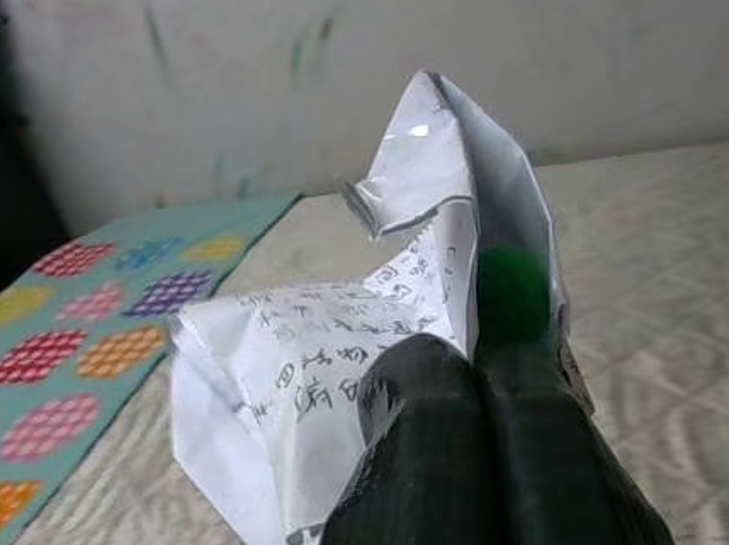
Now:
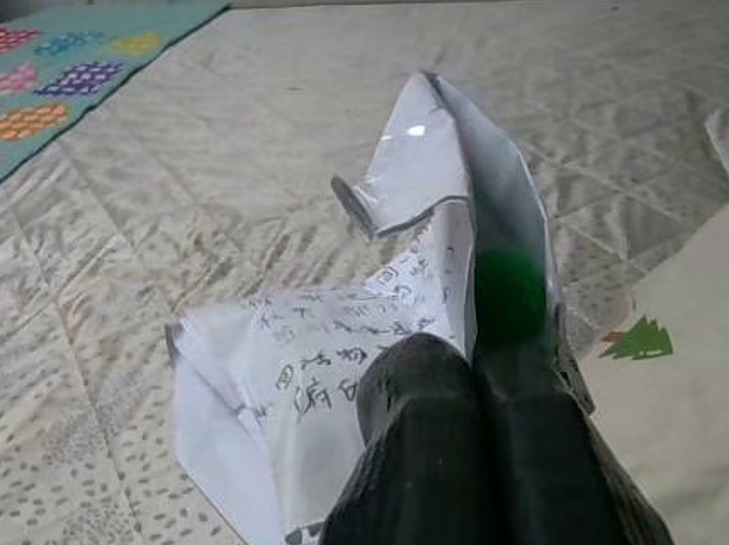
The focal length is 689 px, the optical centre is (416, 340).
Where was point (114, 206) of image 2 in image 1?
hidden
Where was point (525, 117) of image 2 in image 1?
[680, 299]
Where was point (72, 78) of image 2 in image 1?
[159, 294]
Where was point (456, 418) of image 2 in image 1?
on the gripper
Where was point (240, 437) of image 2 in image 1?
moved
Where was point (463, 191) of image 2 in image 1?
moved
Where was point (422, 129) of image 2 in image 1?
moved
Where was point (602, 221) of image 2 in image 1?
out of view
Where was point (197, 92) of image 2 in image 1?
hidden
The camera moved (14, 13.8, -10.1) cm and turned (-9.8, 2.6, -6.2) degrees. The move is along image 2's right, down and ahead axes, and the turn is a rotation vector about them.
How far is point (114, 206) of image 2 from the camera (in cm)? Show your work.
In image 1: hidden, so can't triangulate
Estimated depth: about 82.7 cm
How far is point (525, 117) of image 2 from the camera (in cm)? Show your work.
In image 1: (680, 299)
Lens distortion: small
Without the rotation = (680, 299) rotated by (9.8, -2.6, 6.2) degrees = (659, 208)
Shift in x = 659 - 525 = 134 px
Pixels from centre = 659 - 416 = 243 px
Depth = (focal length * move right - pixels from centre * move ahead) / shift = (689 * 14 - 243 * (-10.1)) / 134 = (9646 - (-2454.3)) / 134 = 12100.3 / 134 = 90.3 cm
